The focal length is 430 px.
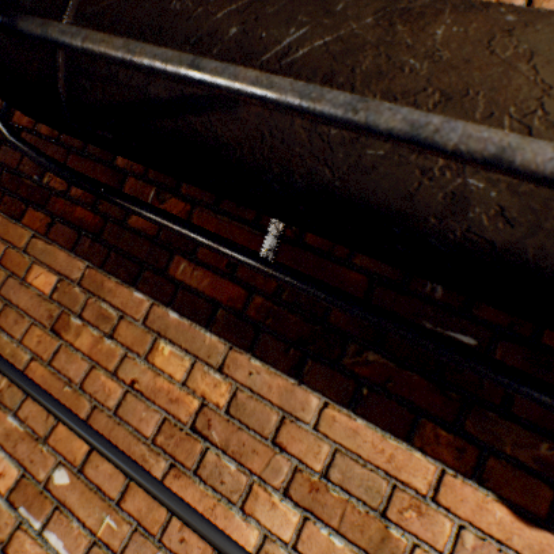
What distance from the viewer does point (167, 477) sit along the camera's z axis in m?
1.32

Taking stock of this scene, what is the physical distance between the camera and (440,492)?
122cm

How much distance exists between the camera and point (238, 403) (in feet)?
4.42

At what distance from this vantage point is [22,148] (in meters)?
1.21

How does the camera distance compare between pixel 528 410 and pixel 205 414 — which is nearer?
pixel 528 410

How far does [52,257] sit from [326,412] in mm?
1125

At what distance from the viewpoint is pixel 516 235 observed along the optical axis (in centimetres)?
62

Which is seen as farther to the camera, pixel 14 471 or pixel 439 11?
pixel 14 471

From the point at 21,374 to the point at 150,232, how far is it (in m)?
0.65

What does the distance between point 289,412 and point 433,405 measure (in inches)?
14.8

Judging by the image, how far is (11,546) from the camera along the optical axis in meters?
1.28

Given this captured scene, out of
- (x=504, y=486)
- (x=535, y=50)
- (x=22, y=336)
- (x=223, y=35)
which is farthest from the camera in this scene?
(x=22, y=336)

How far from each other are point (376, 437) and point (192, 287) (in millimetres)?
683

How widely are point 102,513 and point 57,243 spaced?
921mm

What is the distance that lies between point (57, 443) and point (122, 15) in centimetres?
127

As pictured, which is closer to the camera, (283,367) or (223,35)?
(223,35)

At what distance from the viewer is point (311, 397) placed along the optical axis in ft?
4.30

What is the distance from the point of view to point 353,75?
2.06 feet

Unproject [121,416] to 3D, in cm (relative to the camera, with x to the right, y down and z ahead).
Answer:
(-50, 43, 139)

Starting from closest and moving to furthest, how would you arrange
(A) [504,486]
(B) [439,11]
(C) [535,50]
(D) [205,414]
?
(C) [535,50] < (B) [439,11] < (A) [504,486] < (D) [205,414]

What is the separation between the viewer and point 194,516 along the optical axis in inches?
48.8

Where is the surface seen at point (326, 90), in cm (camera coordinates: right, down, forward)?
(6, -23, 52)

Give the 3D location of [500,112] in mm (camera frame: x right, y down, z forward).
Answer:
(281, -215, 580)
